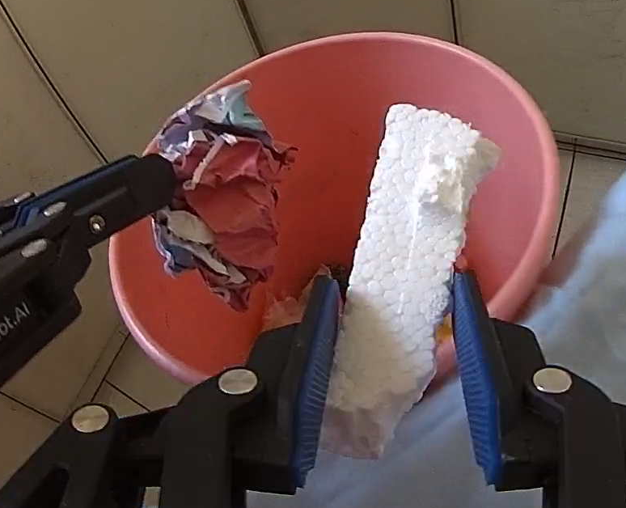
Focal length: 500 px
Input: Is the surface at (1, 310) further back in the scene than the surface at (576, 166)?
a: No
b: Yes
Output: a
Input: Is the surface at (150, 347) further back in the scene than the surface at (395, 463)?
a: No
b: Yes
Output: b
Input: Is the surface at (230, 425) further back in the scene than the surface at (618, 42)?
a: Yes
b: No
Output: b
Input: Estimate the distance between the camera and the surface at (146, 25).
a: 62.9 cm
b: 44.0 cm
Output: a
